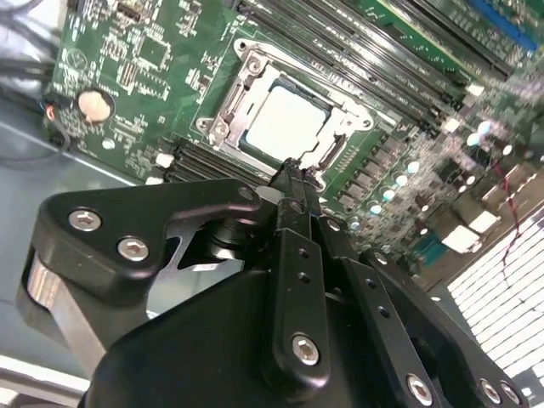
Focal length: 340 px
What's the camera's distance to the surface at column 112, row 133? roughly 9.1 in
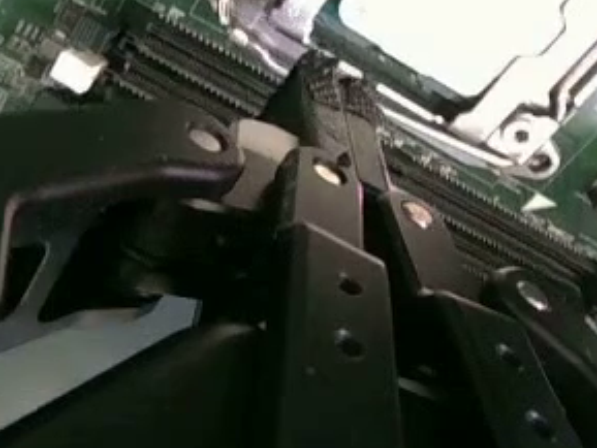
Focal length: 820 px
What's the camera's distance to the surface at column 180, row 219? roughly 4.2 in
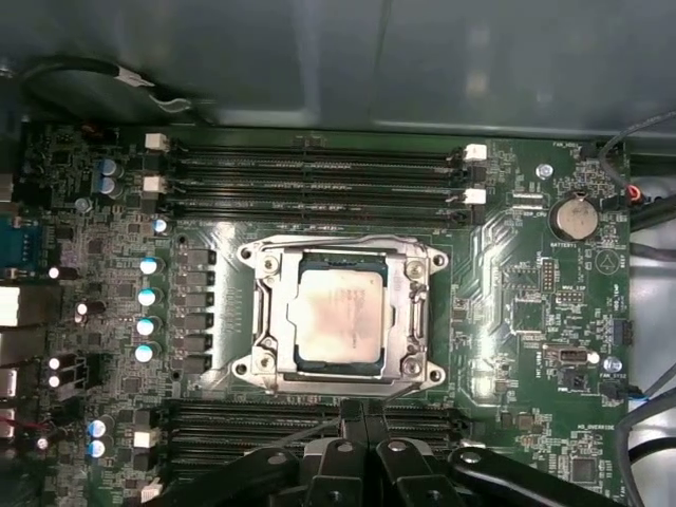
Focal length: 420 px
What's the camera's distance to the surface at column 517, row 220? roughly 8.1 in
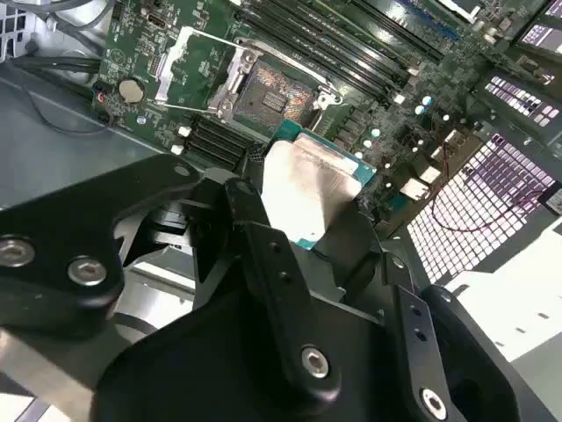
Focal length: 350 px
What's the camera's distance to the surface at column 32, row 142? roughly 10.1 in
